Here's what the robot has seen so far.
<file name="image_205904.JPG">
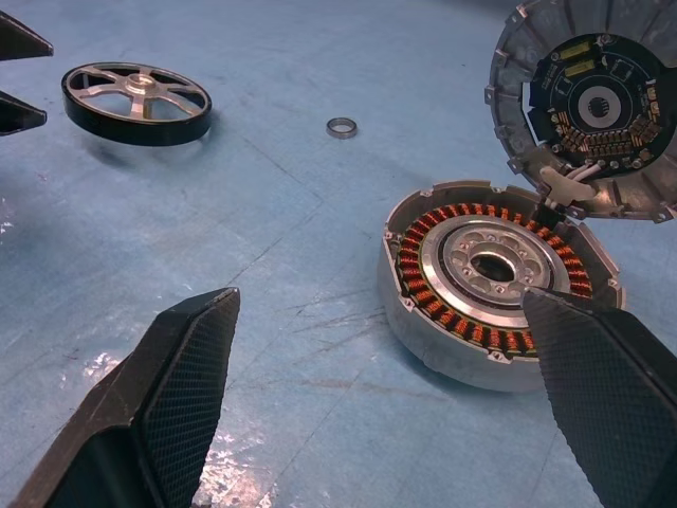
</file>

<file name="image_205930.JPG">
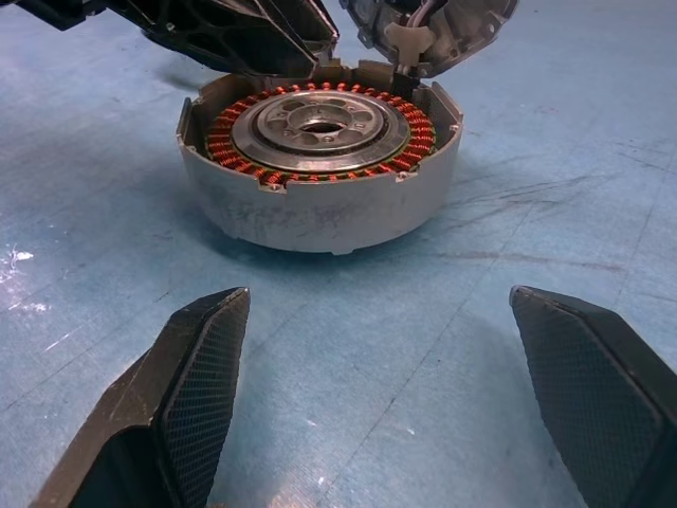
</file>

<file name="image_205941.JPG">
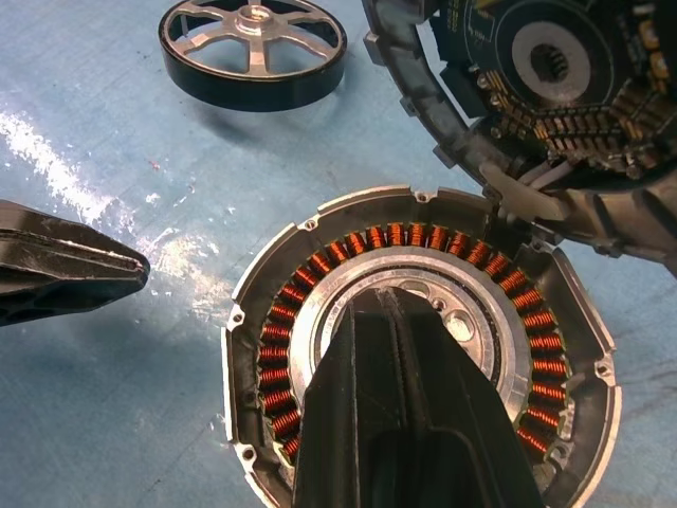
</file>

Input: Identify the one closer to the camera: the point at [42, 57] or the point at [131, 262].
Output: the point at [131, 262]
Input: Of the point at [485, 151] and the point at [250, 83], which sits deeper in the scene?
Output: the point at [250, 83]
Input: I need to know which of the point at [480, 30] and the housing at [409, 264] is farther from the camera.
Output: the housing at [409, 264]
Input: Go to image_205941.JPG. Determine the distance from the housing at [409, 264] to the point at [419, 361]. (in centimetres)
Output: 5.6 centimetres
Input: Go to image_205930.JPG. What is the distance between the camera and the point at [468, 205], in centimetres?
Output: 16.1 centimetres
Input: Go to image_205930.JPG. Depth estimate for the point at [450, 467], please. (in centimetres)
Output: 9.3 centimetres
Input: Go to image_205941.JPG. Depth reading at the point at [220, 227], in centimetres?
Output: 17.5 centimetres
